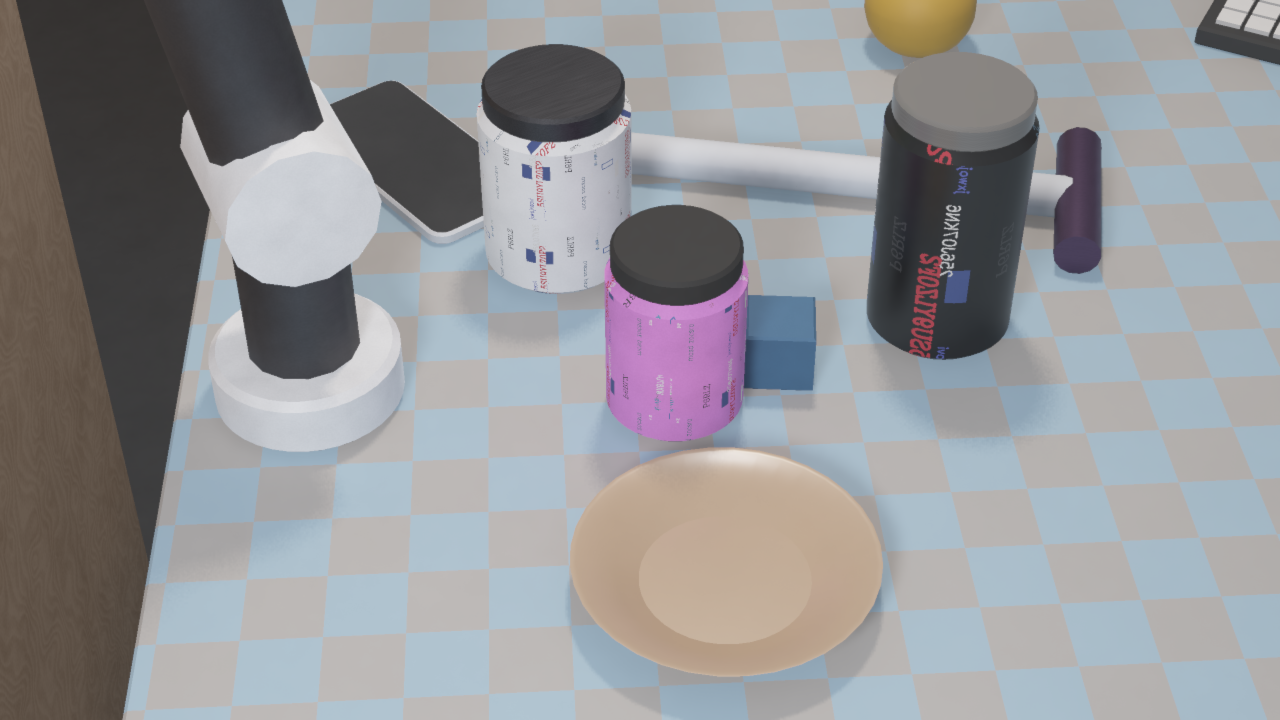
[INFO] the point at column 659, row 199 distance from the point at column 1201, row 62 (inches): 15.2
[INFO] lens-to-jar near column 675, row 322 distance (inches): 38.6
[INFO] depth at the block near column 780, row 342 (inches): 41.3
